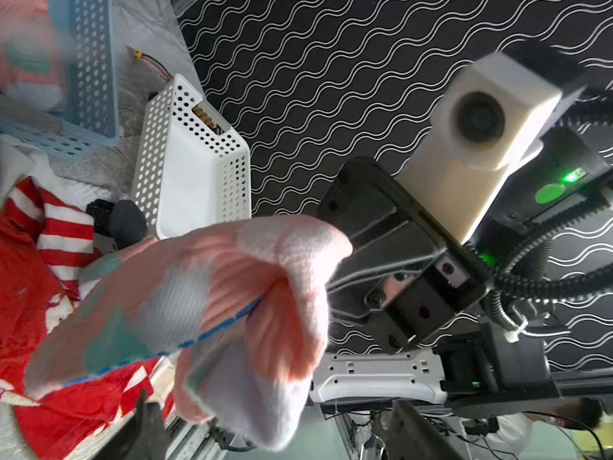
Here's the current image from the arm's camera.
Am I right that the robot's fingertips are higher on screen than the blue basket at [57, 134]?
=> No.
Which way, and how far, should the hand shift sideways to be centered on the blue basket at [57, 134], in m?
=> 0.242 m left, roughly.
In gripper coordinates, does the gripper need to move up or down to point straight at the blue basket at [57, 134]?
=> Move up.
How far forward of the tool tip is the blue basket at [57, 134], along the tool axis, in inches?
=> 11.6 in forward.
